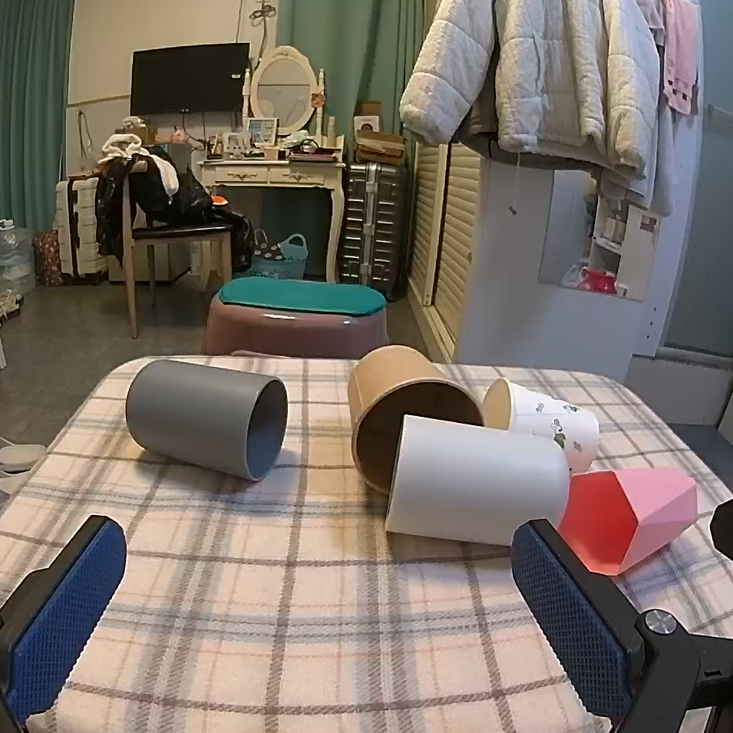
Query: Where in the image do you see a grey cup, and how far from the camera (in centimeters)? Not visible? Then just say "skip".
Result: (206, 417), 29.8 cm
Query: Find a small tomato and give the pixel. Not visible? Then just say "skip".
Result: skip
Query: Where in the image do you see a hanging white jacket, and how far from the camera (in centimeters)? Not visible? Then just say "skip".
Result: (543, 24), 76.1 cm
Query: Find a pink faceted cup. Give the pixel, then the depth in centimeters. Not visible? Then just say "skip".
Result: (631, 519), 21.2 cm
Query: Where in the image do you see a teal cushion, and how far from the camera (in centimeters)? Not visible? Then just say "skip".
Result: (302, 297), 86.7 cm
